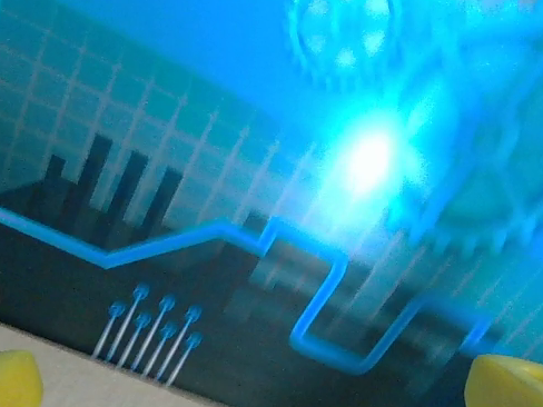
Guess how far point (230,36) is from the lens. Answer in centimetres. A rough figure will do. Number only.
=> 44
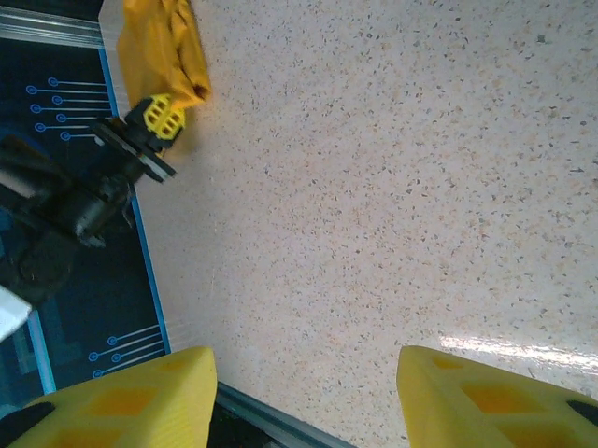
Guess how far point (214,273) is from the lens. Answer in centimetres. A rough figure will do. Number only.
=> 52
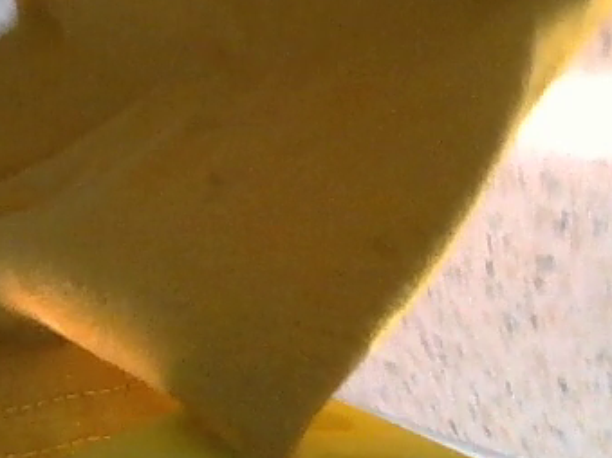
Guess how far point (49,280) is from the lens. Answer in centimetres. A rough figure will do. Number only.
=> 12
